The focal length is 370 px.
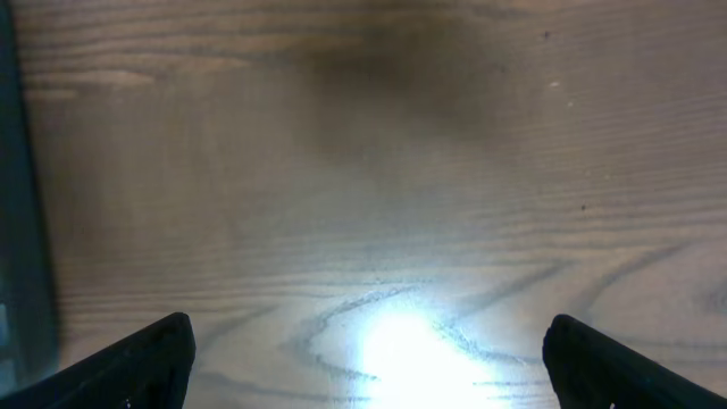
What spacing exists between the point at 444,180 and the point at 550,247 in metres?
0.091

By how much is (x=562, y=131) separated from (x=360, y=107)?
146mm

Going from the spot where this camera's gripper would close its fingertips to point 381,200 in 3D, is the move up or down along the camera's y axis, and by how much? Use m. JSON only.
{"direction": "up", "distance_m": 0.038}

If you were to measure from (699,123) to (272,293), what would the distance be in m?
0.332

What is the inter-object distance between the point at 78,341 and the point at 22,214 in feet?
0.350

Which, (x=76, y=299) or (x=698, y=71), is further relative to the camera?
(x=76, y=299)

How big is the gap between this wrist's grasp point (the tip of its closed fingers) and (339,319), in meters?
0.191

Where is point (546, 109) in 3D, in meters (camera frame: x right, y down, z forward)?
(0.130, -0.069, 0.263)

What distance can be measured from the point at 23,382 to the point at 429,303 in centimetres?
29.5

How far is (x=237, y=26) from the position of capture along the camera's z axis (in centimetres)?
27.1

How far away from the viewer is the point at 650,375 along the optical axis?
0.064 meters

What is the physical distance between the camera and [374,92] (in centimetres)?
26.8

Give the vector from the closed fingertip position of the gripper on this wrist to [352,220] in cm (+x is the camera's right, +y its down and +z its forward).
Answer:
(-0.9, -2.3, 17.9)

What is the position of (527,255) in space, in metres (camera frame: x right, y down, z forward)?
(0.118, 0.036, 0.269)

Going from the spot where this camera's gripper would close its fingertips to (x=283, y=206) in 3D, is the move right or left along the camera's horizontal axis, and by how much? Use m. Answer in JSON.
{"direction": "left", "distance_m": 0.061}

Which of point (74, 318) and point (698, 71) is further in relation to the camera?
point (74, 318)

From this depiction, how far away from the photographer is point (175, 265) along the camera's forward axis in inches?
11.10

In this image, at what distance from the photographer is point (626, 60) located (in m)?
0.259

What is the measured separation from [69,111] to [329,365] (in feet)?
0.912

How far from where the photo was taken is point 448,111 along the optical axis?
267 mm

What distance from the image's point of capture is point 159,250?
11.11 inches

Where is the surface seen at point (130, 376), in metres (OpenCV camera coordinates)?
(-0.048, 0.035, 0.074)

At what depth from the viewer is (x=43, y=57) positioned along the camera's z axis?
0.279 m

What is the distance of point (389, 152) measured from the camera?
0.886ft
